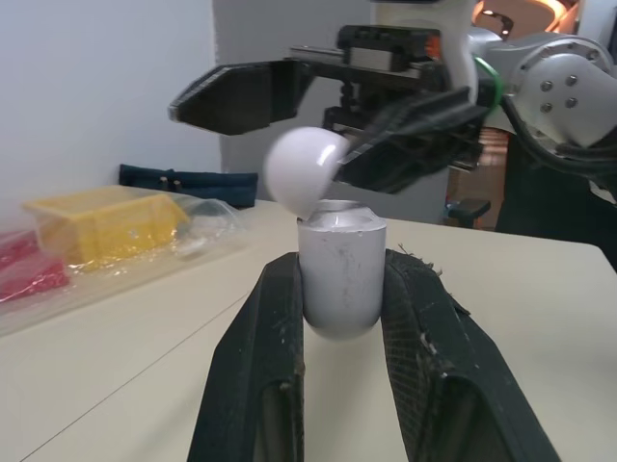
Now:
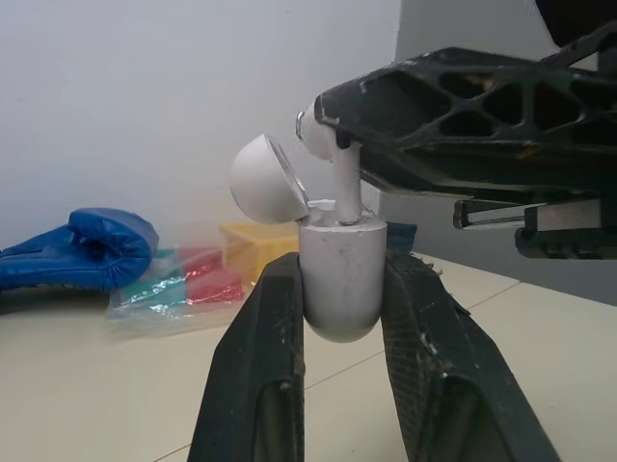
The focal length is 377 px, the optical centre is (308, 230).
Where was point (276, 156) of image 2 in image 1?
moved
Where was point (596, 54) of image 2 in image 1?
moved
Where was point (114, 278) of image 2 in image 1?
out of view
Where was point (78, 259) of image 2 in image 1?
out of view
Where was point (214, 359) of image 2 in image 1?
on the gripper
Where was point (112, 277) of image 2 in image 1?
out of view
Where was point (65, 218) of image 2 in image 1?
out of view
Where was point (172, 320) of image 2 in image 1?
out of view
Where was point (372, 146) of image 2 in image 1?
on the gripper
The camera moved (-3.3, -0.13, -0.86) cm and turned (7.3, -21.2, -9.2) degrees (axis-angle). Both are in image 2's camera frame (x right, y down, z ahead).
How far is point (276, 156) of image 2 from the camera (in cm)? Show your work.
In image 1: it moved, so can't triangulate
Depth ≈ 7.9 cm
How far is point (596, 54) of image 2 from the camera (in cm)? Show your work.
In image 1: it moved, so can't triangulate
Depth ≈ 9.4 cm
